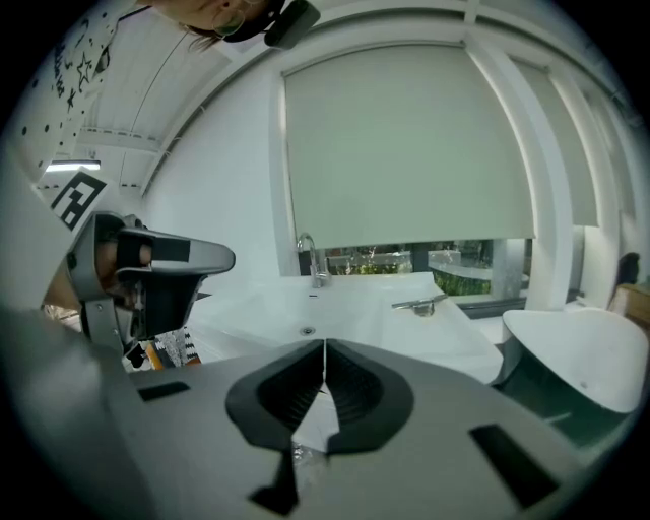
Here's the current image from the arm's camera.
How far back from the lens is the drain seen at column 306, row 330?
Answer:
58.7 cm.
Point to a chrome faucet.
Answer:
column 317, row 276
